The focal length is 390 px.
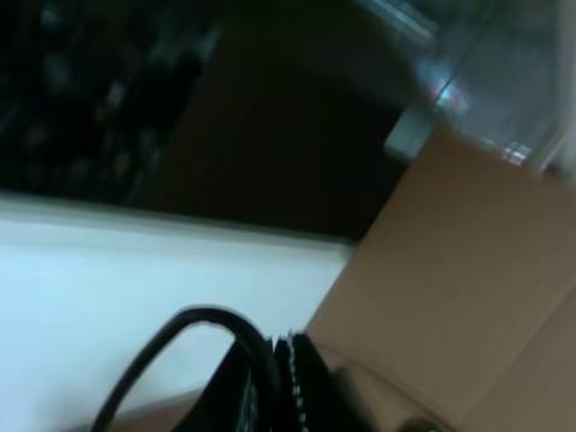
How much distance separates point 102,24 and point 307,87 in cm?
34.6

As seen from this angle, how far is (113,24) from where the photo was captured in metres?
0.400

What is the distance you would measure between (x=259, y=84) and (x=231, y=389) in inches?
22.12

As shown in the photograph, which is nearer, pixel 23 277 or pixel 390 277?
pixel 23 277

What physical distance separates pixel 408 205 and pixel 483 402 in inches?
18.05

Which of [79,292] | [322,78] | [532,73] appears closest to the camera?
[79,292]

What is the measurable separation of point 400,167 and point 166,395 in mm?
785

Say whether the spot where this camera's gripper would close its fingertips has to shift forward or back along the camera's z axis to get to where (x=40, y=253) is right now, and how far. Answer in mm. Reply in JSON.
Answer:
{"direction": "forward", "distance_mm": 331}

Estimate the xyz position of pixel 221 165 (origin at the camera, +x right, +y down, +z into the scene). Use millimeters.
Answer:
(-104, -79, 603)

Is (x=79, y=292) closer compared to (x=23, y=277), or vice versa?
(x=23, y=277)

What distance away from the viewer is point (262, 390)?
0.249 ft

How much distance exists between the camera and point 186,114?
0.515m

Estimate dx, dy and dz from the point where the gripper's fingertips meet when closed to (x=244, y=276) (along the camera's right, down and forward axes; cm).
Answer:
(-7.9, 8.1, 64.3)

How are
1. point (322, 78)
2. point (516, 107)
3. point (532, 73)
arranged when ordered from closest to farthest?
point (322, 78), point (532, 73), point (516, 107)

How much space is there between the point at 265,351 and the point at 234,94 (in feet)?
1.703

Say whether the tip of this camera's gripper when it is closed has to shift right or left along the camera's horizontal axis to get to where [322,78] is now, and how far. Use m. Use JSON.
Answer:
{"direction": "right", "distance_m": 0.063}

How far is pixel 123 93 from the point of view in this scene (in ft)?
1.449

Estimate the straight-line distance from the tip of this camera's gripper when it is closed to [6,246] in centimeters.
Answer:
42.0

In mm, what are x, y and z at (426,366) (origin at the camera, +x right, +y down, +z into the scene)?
(318, 346, 904)

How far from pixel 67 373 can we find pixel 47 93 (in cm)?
39.3

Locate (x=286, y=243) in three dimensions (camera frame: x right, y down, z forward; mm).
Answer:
(-5, 57, 818)

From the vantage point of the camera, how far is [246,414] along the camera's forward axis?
0.072 meters

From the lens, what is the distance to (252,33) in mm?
527

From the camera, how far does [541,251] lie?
807 millimetres

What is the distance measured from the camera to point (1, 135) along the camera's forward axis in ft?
1.229

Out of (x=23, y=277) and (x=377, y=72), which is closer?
(x=23, y=277)

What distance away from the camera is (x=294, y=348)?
0.083m
